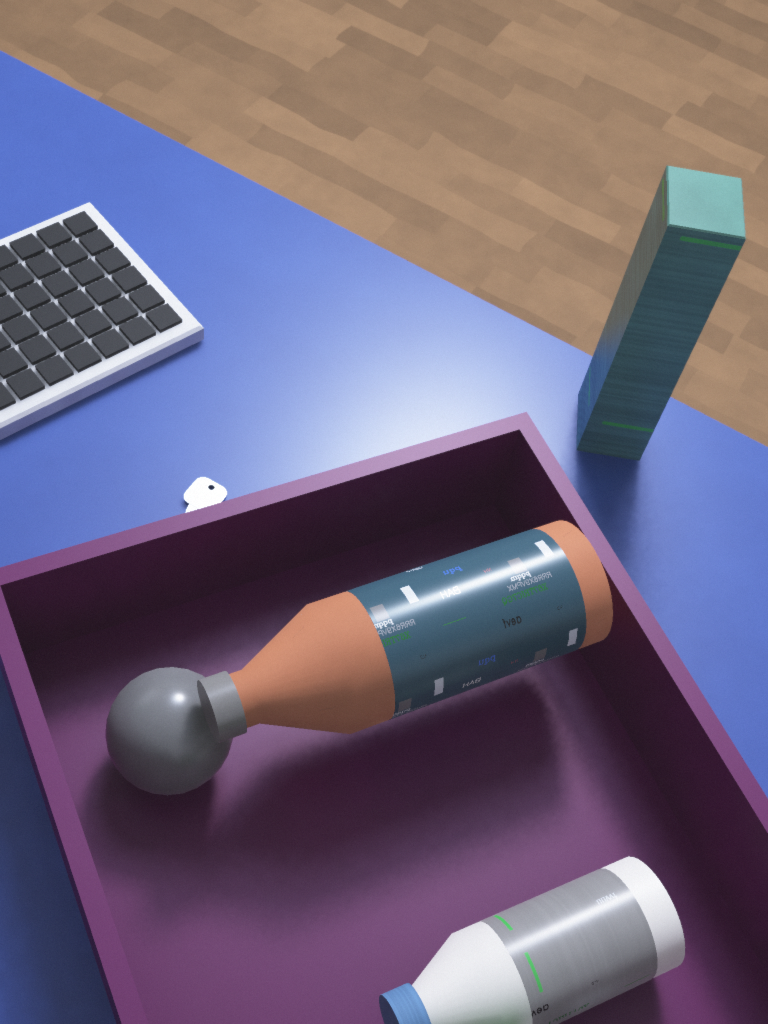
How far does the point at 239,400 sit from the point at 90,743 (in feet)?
0.773

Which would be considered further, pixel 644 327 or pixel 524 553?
pixel 644 327

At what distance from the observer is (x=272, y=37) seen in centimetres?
221.3

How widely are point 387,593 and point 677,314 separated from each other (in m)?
0.228

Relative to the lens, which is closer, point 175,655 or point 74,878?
point 74,878

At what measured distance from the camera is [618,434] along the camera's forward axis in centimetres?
77.5

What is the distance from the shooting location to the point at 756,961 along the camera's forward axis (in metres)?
0.625

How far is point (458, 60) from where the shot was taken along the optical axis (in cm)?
223.9

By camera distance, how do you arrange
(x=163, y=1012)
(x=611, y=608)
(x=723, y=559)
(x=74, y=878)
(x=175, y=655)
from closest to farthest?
(x=74, y=878)
(x=163, y=1012)
(x=611, y=608)
(x=175, y=655)
(x=723, y=559)

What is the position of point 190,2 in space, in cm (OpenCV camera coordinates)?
(-33.5, -88.1, 223.9)

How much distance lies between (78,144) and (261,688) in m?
0.479

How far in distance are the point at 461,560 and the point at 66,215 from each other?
15.21 inches

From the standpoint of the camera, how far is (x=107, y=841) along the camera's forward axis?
62.0cm

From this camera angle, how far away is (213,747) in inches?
23.80

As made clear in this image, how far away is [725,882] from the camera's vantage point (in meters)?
0.634

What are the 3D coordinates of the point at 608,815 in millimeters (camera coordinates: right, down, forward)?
(114, 154, 658)

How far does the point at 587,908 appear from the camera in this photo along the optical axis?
22.70 inches
